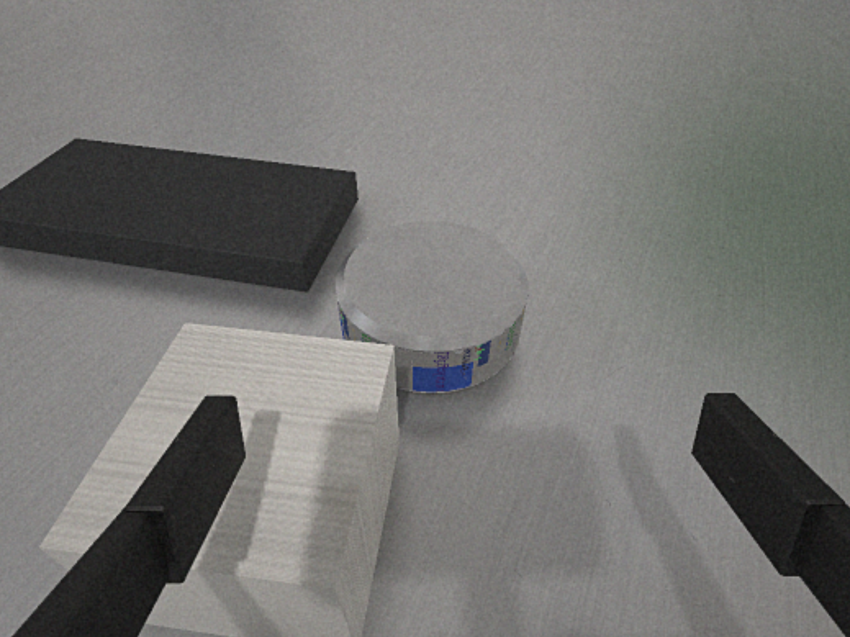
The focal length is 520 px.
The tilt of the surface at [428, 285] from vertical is 90°.
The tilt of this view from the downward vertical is 44°.
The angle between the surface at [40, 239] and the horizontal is 90°.
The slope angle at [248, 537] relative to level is 0°.
